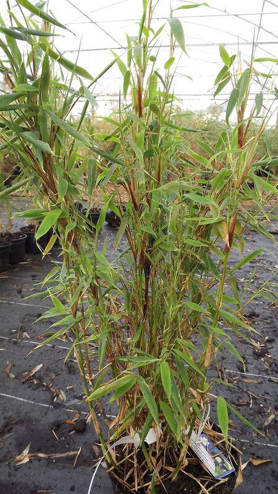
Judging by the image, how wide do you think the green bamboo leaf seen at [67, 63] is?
About 1.2 centimetres.
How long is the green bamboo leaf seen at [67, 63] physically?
close to 10.3 centimetres
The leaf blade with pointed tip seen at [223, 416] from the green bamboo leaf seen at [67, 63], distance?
It comes to 65.0 centimetres.
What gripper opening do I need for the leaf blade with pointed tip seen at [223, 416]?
Just about 1.8 centimetres.
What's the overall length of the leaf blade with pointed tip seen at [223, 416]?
Roughly 7.9 centimetres at its longest.
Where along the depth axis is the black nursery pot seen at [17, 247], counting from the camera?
The black nursery pot seen at [17, 247] sits about 251.3 centimetres away.
